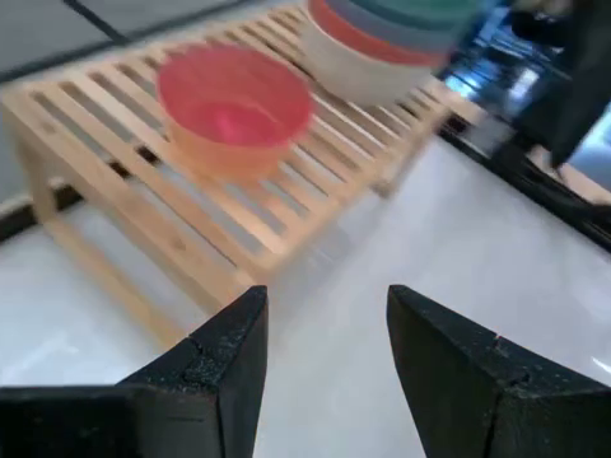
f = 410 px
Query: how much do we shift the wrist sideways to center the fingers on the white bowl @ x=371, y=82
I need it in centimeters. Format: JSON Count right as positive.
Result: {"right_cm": 6.2}
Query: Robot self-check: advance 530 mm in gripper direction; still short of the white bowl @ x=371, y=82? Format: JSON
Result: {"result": false}
